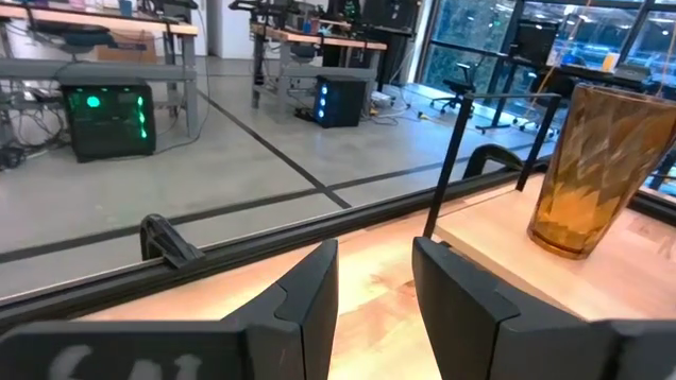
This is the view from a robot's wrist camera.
est. distance the amber tumbler at x=600, y=168 to the spot at x=327, y=32 ... 3.71 meters
the spot at x=187, y=187 depth from viewpoint ... 2.06 meters
